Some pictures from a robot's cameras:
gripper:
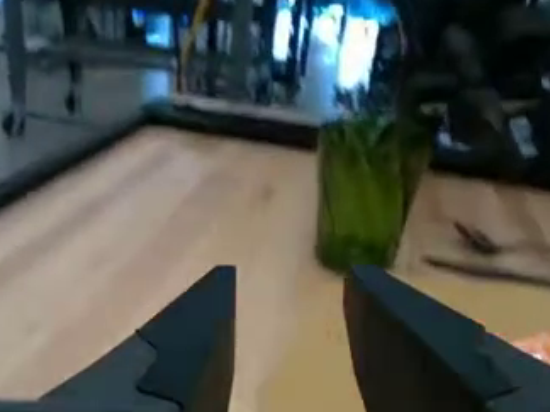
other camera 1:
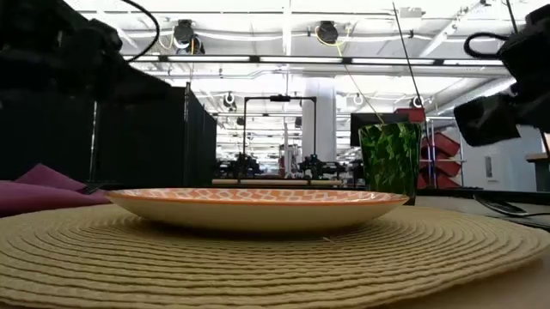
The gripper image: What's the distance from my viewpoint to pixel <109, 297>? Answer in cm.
38.9 cm

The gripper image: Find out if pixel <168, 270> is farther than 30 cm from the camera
yep

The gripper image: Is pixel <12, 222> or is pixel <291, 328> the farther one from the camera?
pixel <12, 222>

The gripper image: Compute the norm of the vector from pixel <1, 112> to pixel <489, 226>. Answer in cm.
328.6 cm

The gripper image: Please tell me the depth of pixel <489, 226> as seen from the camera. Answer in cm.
57.1 cm

